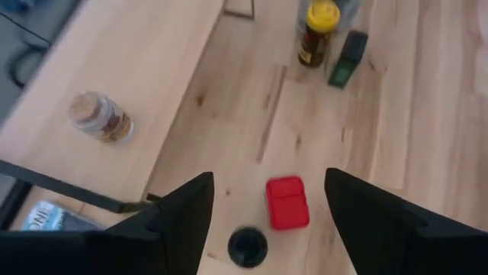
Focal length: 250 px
The side-to-side move that centers the gripper on the red tin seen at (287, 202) is 4.1cm to the right.
Ignoring sideways offset, the red tin is ahead of the fingertips along the gripper's pointing direction by 16.3cm.
